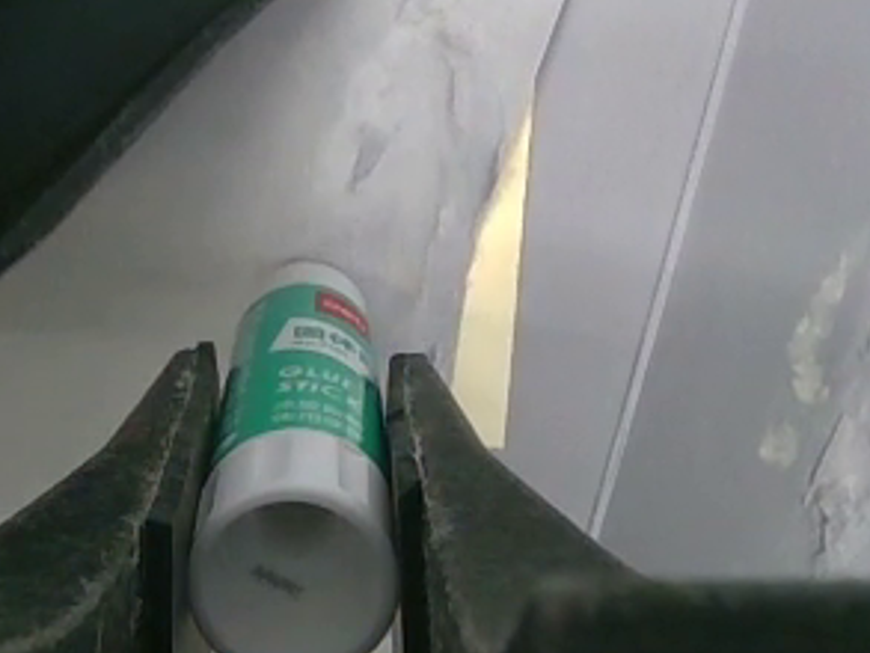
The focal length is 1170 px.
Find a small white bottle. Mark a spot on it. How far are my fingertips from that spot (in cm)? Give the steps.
Where the fingertips would meet: pixel (319, 383), depth ≈ 14.9 cm
Small white bottle: pixel (292, 550), depth ≈ 10.6 cm
Forward = object depth - fingertip depth = 10.6 - 14.9 = -4.3 cm
Right of the fingertips ≈ -0.1 cm
Down from the fingertips ≈ 1.0 cm
Straight-line distance = √(forward² + right² + down²) = √((-4.3)² + (-0.1)² + 1.0²) = 4.4 cm
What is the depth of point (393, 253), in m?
0.174
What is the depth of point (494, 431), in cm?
17.8
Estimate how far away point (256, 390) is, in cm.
12.7
